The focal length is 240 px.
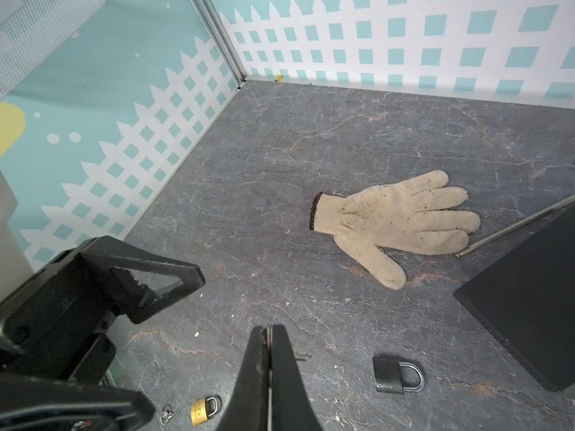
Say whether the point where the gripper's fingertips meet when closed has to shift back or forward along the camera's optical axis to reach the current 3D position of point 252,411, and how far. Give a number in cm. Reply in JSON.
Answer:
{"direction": "back", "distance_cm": 3.5}

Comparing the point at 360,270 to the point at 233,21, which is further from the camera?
the point at 233,21

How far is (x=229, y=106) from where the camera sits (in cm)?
67.9

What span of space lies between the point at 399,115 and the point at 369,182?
0.143 metres

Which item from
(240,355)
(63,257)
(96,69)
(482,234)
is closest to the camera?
(63,257)

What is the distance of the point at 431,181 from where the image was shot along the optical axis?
0.375 meters

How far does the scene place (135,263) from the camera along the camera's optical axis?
14.7 centimetres

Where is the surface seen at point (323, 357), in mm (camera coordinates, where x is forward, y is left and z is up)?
(328, -45, -175)

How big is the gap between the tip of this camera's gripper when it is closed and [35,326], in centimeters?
12.6

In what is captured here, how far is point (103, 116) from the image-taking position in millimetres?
526

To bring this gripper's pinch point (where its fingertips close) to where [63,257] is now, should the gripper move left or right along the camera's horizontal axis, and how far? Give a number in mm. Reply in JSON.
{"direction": "left", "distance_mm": 144}

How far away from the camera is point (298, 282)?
1.257 ft

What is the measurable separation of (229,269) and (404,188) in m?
0.318

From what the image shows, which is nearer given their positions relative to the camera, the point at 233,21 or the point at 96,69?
the point at 96,69

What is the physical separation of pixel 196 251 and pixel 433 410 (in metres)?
0.416

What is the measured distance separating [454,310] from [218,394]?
0.329 meters

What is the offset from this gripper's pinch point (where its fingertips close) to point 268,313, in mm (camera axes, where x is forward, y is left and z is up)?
(281, 23, -94)

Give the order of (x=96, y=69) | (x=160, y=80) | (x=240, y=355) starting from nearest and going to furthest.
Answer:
(x=240, y=355) → (x=96, y=69) → (x=160, y=80)

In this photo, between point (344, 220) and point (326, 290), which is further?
point (344, 220)

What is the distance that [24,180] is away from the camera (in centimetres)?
45.7

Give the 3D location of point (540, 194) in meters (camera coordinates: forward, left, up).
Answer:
(0.327, -0.316, 0.025)

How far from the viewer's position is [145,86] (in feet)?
1.878

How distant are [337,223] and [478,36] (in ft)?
1.129

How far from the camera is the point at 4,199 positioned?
0.352ft

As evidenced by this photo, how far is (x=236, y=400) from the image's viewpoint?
0.207 feet

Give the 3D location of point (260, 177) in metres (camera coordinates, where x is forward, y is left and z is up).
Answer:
(0.510, 0.061, 0.076)

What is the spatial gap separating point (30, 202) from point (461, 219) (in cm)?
79.3
